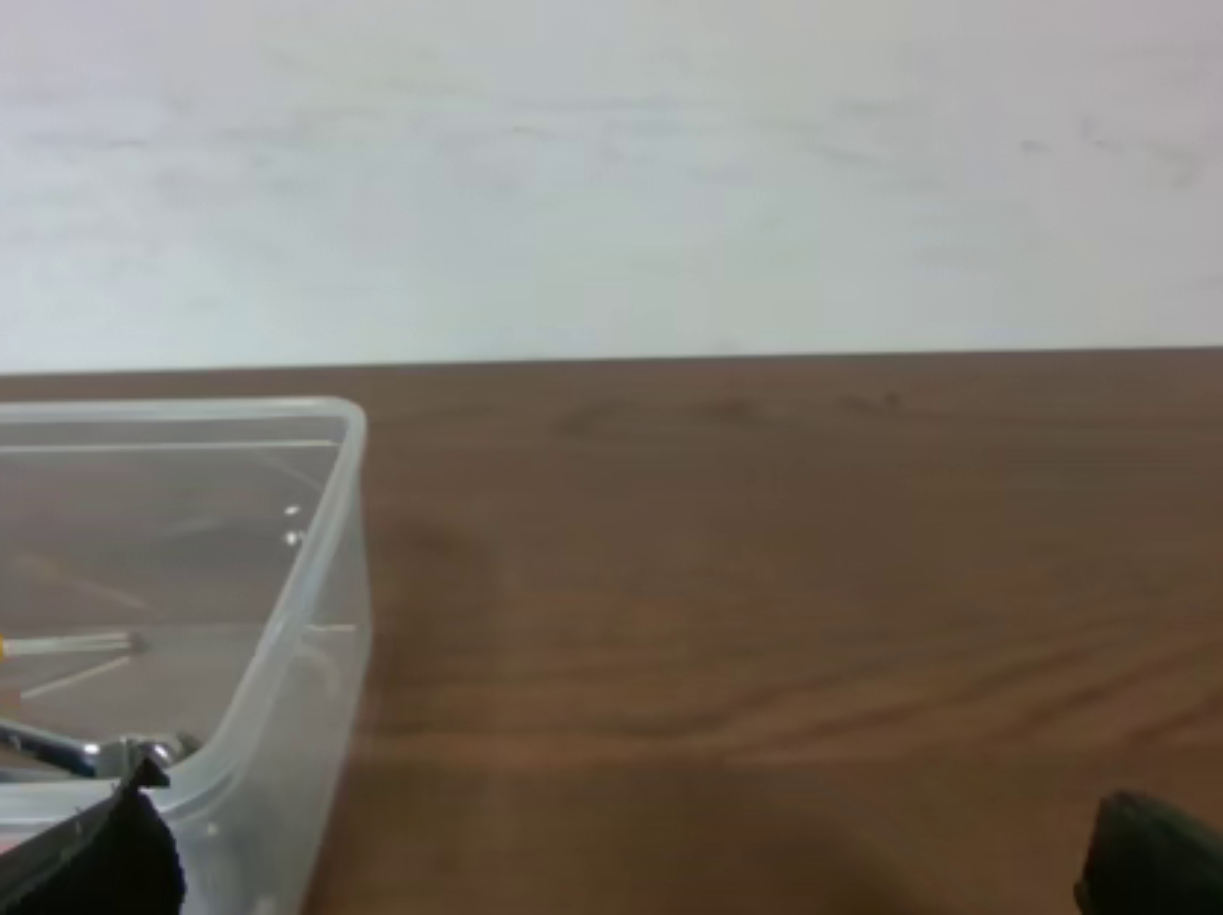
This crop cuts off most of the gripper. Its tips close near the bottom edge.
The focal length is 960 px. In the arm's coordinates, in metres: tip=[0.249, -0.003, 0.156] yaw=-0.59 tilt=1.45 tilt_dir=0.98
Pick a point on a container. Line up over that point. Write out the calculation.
Container: pixel (33, 517)
Where the gripper would land: below the picture
Offset right in the picture: about -0.222 m
Offset up in the picture: about 0.236 m
Picture right, in the arm's axes = (cos(yaw), sin(yaw)) = (cos(-0.59), sin(-0.59)) = (0.831, -0.556)
Picture up, in the arm's axes = (-sin(yaw), cos(yaw)) = (0.556, 0.831)
Move = offset right * picture right + offset up * picture up = -0.222 * (0.831, -0.556) + 0.236 * (0.556, 0.831) = (-0.053, 0.320) m
New position = tip + move = (0.249, -0.003) + (-0.053, 0.320) = (0.196, 0.317) m
Length of the move = sqrt((-0.053)^2 + 0.320^2) = 0.324 m
Lined up to begin with (within 0.02 m)? 0.324 >= 0.02, so no
